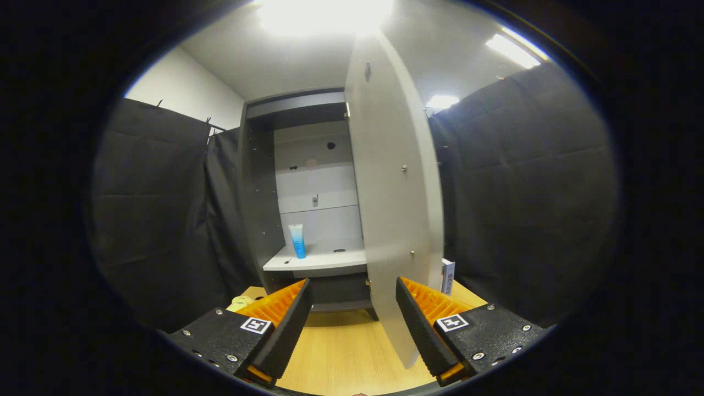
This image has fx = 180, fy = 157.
[request] What's the z-distance of pixel (237, 203) from the camera?
[reply] About 96.6 cm
[request] What's the z-distance of the small white box at (448, 276) from the camera?
[reply] About 50.3 cm
[request] What's the z-distance of the grey cabinet at (259, 181) from the camera?
[reply] About 56.1 cm
[request] What's the z-distance of pixel (317, 272) from the camera?
[reply] About 71.3 cm
[request] What's the z-distance of pixel (495, 180) from the camera?
[reply] About 75.1 cm
[request] What's the z-distance of pixel (313, 208) from the camera?
[reply] About 76.3 cm
